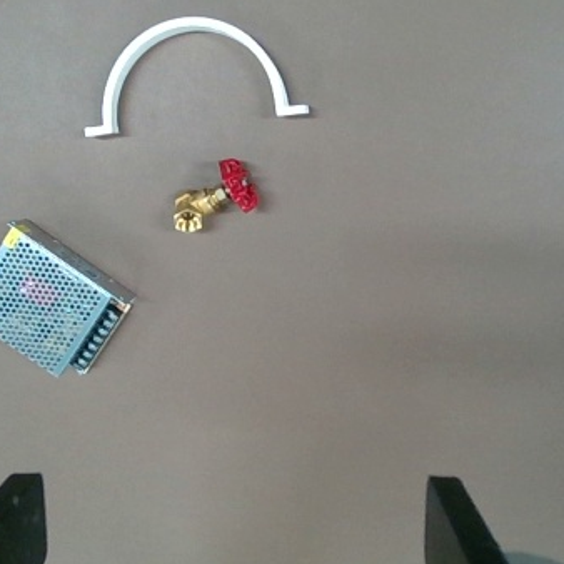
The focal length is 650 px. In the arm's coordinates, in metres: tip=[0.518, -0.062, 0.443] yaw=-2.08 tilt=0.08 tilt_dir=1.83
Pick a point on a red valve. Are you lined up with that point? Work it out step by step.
Red valve: at (242, 192)
Where the gripper would land: (291, 266)
Offset right in the image ≈ -0.039 m
Offset up in the image ≈ 0.071 m
Image right, in the arm's axes = (cos(yaw), sin(yaw)) = (cos(-2.08), sin(-2.08)) = (-0.487, -0.873)
Image up, in the arm's axes = (-sin(yaw), cos(yaw)) = (0.873, -0.487)
Move = offset right × image right + offset up × image up = -0.039 × (-0.487, -0.873) + 0.071 × (0.873, -0.487) = (0.081, -0.001) m
New position = tip + move = (0.518, -0.062) + (0.081, -0.001) = (0.599, -0.063) m
Length of the move = √(0.081² + (-0.001)²) = 0.081 m
Lined up (within 0.02 m)? 0.081 ≥ 0.02, so no
